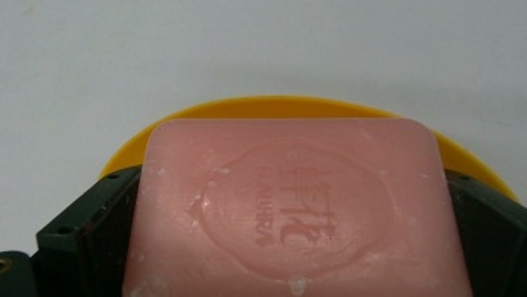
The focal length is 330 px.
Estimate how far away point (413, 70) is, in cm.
16.3
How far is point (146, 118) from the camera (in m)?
0.18
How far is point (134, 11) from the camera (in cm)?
21.2
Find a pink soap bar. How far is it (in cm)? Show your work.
Position in the image: (294, 236)
Edge pixels: (134, 225), (454, 225)
Size in pixels = 454 − 134 = 320 px
Actual size ≈ 7.2 cm
Distance from the camera = focal length × actual size / size in pixels = 330 × 7.2 / 320 = 7.4 cm
